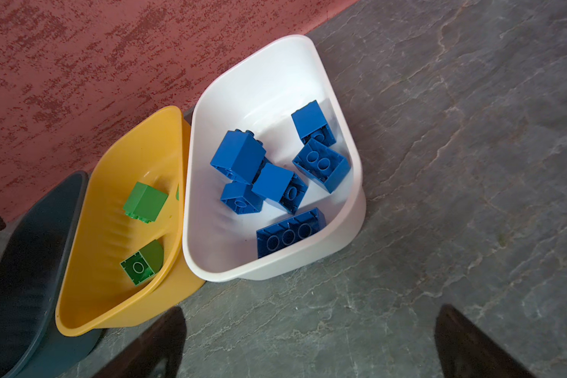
From the gripper's fingertips, is the green block near [142, 266] at most 40 cm away in a straight line? Return a boolean.
=> true
With the green block near [142, 266] as the reference, is the blue block near [309, 121] to its left or right in the image?
=> right
Relative to the green block near [142, 266], is the side-lying blue brick near [320, 162] on the left or the right in the image?
=> right
